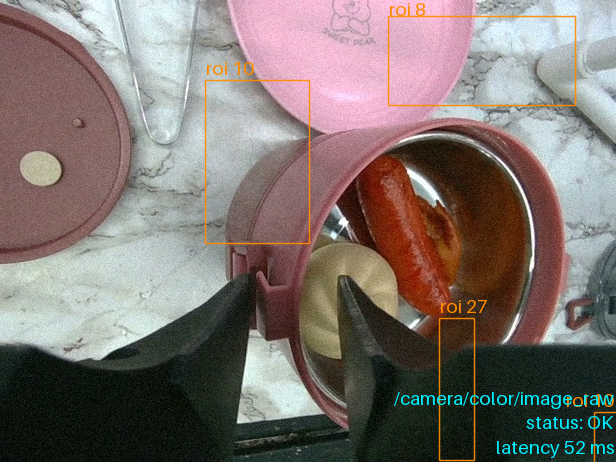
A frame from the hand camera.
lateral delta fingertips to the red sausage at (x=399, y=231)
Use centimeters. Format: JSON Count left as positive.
{"left_cm": -5.1}
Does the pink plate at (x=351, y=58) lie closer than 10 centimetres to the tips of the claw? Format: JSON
{"result": false}
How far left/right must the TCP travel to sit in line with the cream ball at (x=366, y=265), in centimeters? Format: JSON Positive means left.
{"left_cm": -3.3}
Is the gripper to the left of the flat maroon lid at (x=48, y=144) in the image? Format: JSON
{"result": false}
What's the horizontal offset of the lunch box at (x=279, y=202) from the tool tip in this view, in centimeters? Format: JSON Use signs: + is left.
{"left_cm": 0.8}
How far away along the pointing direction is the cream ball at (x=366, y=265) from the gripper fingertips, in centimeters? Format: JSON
{"result_cm": 2.6}
